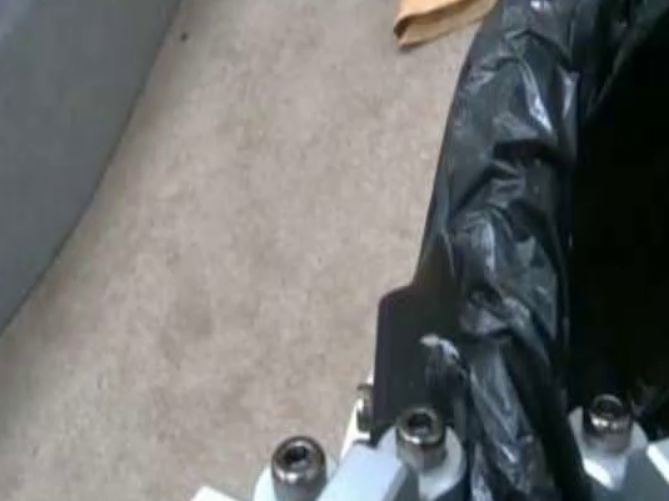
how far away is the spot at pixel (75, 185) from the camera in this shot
0.694 m.
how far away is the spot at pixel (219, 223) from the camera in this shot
0.645 m.
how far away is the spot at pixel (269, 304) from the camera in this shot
0.572 m.
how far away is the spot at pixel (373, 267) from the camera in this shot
0.561 m.
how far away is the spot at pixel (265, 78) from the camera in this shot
0.751 m.
